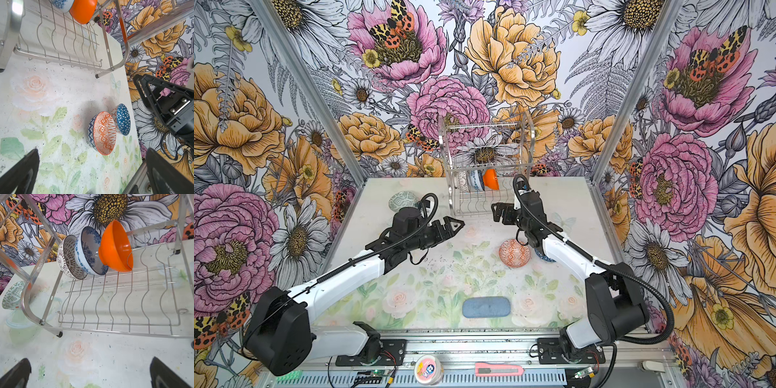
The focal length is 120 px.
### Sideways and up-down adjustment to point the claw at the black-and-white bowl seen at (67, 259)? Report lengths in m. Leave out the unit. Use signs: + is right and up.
[-0.051, 0.025]

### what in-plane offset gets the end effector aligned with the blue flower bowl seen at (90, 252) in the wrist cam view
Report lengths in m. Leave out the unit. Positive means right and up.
[0.007, 0.033]

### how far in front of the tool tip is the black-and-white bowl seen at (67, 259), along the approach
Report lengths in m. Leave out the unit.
0.252

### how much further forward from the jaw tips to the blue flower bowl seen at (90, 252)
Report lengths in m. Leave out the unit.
0.311

